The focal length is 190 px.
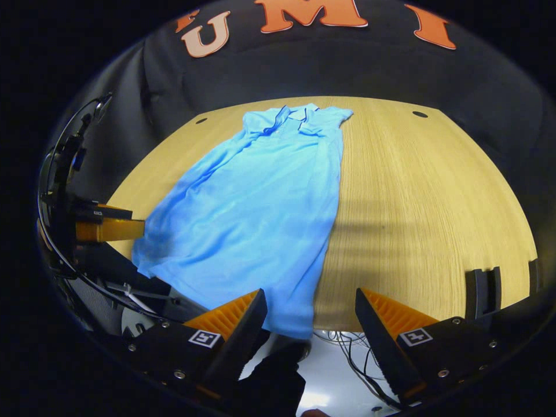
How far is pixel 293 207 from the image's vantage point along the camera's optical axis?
9.30 inches

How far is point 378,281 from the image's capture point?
0.500 ft

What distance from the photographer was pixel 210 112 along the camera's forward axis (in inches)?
28.58

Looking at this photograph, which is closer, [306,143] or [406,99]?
[306,143]

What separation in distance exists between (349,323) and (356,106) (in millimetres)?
611

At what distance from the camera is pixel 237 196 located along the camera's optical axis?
27.4 cm

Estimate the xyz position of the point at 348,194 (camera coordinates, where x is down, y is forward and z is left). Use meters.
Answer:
(-0.021, 0.234, -0.094)

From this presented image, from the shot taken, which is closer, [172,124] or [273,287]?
[273,287]

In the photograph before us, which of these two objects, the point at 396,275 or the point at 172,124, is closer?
the point at 396,275

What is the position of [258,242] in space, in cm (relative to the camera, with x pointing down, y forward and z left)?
(4.5, 21.3, 2.3)

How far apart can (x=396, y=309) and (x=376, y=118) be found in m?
0.488

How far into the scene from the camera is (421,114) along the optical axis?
1.247ft

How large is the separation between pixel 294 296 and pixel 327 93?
2.383 feet

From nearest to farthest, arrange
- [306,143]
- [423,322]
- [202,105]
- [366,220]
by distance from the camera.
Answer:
[423,322], [366,220], [306,143], [202,105]

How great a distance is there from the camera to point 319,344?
0.565 metres

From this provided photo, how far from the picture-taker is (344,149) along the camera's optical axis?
306 mm

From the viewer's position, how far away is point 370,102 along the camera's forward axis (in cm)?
47.4

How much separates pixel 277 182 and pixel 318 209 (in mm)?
88

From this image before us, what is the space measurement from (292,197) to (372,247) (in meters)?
0.126

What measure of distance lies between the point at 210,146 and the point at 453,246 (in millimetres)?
539

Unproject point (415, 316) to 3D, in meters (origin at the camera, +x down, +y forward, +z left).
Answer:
(0.075, 0.070, -0.080)

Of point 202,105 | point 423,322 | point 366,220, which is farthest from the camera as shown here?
point 202,105

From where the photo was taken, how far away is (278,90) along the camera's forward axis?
0.593m
